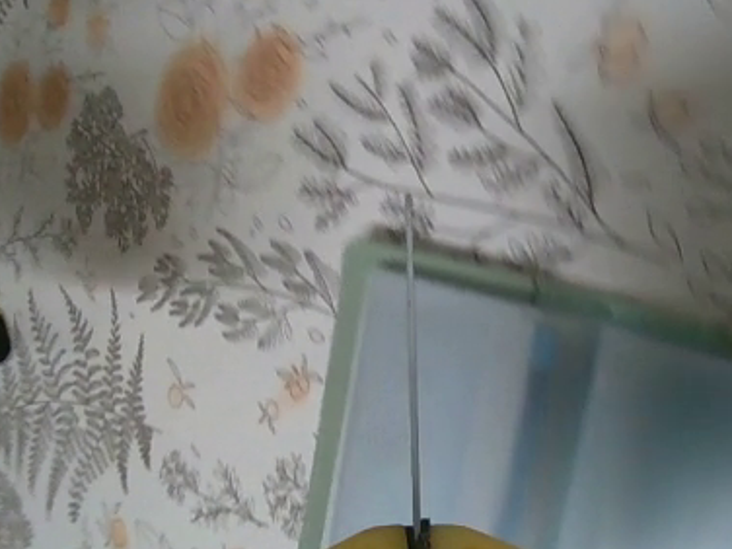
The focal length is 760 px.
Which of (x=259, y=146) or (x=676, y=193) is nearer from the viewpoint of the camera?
(x=676, y=193)

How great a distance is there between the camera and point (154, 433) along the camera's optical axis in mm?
282

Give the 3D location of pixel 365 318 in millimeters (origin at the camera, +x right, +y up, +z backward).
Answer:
(0, -12, -212)

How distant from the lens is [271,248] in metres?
0.240

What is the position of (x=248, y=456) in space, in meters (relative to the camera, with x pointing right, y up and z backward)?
(-0.037, -0.058, -0.245)

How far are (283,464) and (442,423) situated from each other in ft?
0.211

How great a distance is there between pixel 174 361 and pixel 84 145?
0.110 meters

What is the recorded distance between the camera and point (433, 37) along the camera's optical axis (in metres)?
0.199

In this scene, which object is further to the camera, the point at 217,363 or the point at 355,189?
the point at 217,363

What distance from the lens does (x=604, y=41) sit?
0.165 metres

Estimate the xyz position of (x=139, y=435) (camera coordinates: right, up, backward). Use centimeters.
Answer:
(-8.5, -6.0, -28.9)

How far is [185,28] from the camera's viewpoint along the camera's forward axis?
276 mm

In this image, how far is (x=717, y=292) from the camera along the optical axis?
14.7 cm

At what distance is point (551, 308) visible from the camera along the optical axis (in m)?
0.172

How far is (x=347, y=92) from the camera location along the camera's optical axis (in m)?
0.219

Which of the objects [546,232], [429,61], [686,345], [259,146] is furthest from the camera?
[259,146]

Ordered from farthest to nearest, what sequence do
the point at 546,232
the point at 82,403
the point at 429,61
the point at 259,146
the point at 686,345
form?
the point at 82,403, the point at 259,146, the point at 429,61, the point at 546,232, the point at 686,345

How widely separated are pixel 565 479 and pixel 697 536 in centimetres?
3.0

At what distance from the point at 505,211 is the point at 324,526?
0.107m

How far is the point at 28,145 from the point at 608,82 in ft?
0.942

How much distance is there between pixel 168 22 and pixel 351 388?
0.159m

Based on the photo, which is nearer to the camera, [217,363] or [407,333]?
[407,333]

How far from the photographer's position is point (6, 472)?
36.6 centimetres
